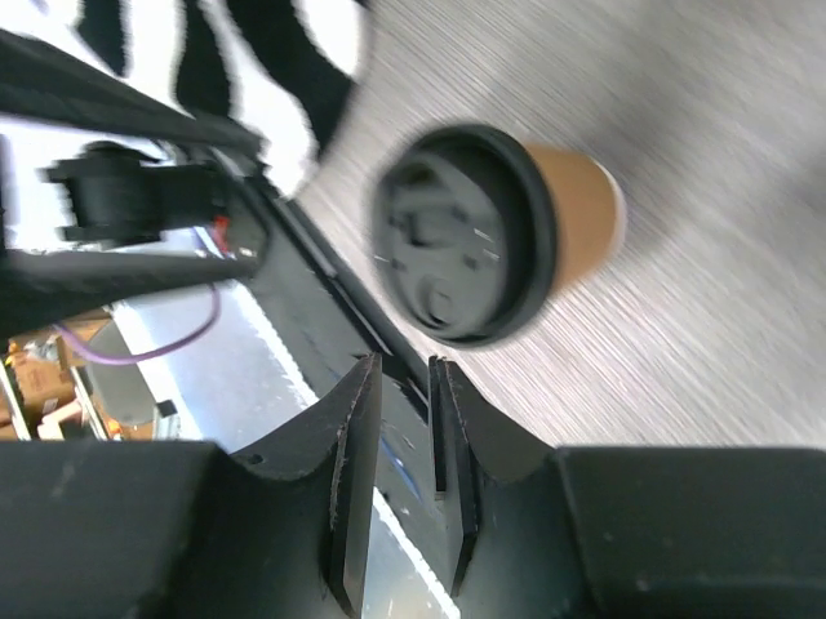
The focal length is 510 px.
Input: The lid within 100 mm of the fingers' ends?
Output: Yes
